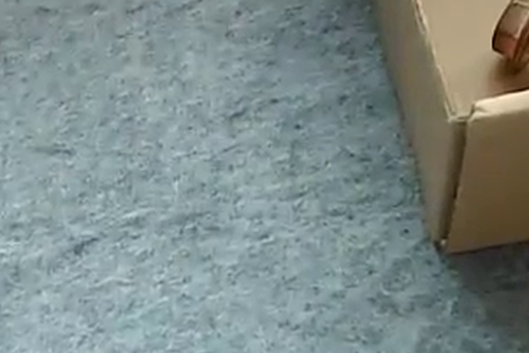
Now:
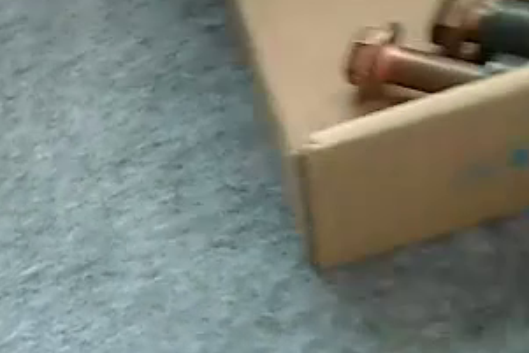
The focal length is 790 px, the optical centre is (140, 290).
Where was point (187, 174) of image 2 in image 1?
[305, 136]
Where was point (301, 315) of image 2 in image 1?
[419, 298]
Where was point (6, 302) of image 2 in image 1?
[103, 244]
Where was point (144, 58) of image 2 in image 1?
[265, 10]
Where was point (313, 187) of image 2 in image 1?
[466, 158]
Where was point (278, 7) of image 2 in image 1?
out of view
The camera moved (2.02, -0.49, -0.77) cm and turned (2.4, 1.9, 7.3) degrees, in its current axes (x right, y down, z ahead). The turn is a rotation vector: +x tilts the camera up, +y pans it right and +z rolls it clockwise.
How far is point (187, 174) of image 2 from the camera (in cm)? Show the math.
In image 1: (305, 136)
Lens distortion: small
Without the rotation = (305, 136) rotated by (-2.4, -1.9, -7.3) degrees = (258, 153)
Parallax in x = 258 − 187 = 71 px
Pixels from centre = 258 − 140 = 118 px
Depth = (focal length × move right − pixels from centre × move ahead) / parallax = (790 × 2.02 − 118 × (-0.77)) / 71 = (1595.8 − (-90.86)) / 71 = 1686.66 / 71 = 23.8 cm
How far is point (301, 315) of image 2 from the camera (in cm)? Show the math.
In image 1: (419, 298)
Lens distortion: small
Without the rotation = (419, 298) rotated by (-2.4, -1.9, -7.3) degrees = (391, 297)
Parallax in x = 391 − 301 = 90 px
Pixels from centre = 391 − 140 = 251 px
Depth = (focal length × move right − pixels from centre × move ahead) / parallax = (790 × 2.02 − 251 × (-0.77)) / 90 = (1595.8 − (-193.27)) / 90 = 1789.07 / 90 = 19.9 cm
